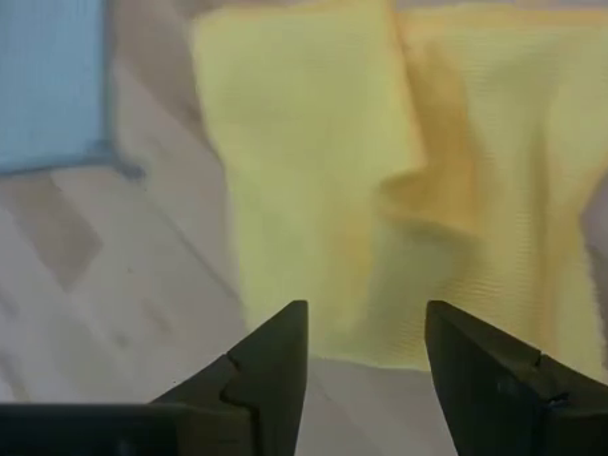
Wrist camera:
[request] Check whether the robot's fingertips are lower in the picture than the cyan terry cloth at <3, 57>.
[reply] Yes
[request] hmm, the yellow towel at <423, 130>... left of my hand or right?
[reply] Right
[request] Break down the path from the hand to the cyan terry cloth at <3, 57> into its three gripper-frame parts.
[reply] Left 232 millimetres, up 71 millimetres, forward 221 millimetres
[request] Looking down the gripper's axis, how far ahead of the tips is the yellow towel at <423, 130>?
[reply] Around 69 millimetres
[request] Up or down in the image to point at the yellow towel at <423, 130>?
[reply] Up
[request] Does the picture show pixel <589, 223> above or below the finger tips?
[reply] Above
